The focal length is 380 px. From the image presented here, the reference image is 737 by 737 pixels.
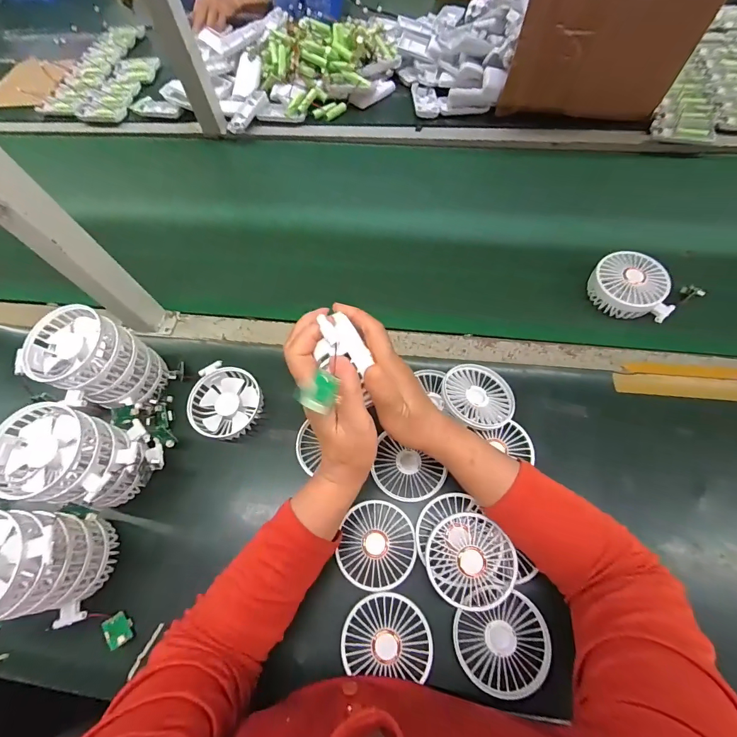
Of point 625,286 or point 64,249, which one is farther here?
point 625,286

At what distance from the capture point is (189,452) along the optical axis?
1.549 feet

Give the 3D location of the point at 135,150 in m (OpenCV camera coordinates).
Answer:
(-0.402, -0.375, 0.645)

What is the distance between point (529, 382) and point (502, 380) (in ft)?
0.104

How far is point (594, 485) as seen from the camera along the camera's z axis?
435mm

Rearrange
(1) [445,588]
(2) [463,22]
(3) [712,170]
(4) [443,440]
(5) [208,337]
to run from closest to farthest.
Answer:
(4) [443,440] → (1) [445,588] → (5) [208,337] → (3) [712,170] → (2) [463,22]

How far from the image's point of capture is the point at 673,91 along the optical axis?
70.2 cm

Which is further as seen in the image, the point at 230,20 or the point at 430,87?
the point at 230,20

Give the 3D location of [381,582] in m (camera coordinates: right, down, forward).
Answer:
(0.013, 0.222, 0.389)

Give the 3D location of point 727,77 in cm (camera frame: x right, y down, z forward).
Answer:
(66.6, -54.1, 69.7)

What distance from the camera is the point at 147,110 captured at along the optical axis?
0.765 metres

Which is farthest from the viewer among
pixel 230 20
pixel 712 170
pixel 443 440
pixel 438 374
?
pixel 230 20

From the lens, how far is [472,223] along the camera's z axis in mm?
658

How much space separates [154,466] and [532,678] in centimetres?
43.3

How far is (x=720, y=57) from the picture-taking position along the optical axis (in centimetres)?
72.9

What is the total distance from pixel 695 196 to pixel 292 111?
29.03 inches

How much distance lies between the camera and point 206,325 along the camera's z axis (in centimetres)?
54.7

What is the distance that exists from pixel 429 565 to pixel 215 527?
0.246 meters

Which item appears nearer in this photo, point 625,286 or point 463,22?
point 625,286

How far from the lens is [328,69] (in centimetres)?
72.0

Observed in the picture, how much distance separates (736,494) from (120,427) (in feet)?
2.249

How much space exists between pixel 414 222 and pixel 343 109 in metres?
0.266

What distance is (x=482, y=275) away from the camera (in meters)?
0.647
